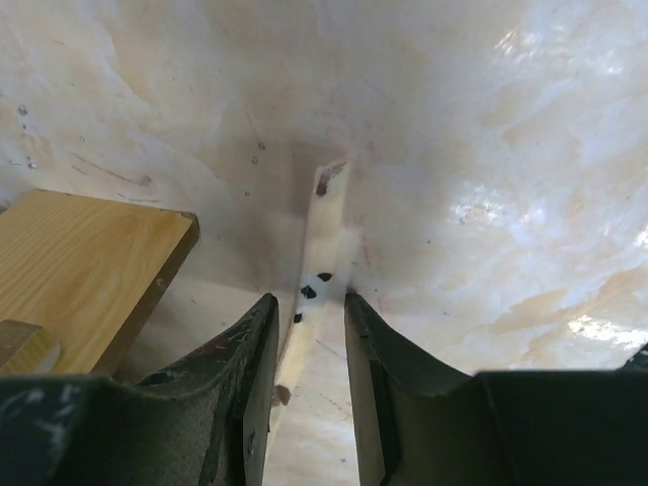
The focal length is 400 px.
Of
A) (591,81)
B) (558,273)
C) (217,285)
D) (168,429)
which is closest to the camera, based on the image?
(168,429)

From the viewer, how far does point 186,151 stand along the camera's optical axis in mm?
119

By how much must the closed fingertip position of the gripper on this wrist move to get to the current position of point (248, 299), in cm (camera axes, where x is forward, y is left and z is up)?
(1.2, 2.7, -0.1)

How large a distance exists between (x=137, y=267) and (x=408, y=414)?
3.67 inches

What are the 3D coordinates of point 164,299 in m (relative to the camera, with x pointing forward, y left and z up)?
(0.171, 0.069, -0.023)

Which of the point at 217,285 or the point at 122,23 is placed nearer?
the point at 122,23

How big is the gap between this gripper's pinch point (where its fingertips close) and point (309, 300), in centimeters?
0.5

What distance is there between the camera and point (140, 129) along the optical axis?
0.385 ft

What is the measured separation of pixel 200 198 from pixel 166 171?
0.013 meters

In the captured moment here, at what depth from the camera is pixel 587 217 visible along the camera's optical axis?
0.109m

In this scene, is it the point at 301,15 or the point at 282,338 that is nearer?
the point at 301,15

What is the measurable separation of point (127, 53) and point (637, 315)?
0.570 feet

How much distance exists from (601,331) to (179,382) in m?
0.140

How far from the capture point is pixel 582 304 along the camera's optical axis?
5.13 inches

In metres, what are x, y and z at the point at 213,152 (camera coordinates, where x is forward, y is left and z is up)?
(0.118, 0.033, 0.028)

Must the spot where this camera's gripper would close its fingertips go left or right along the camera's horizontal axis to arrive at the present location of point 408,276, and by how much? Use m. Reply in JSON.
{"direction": "right", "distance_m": 0.033}

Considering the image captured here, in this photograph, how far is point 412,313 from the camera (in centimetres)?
14.8

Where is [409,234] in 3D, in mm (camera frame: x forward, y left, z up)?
(124, -27, 4)

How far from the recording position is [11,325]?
0.290 feet

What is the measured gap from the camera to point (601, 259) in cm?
11.8

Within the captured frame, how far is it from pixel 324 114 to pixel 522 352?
0.118 metres

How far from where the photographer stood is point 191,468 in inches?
2.18

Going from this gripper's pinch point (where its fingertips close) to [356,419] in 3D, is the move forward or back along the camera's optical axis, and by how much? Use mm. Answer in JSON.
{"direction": "back", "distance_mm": 37}

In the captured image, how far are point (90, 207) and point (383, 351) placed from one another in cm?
11.0

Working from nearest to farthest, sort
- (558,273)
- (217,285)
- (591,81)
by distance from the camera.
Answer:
(591,81) < (558,273) < (217,285)

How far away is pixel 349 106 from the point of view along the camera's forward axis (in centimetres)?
10.1
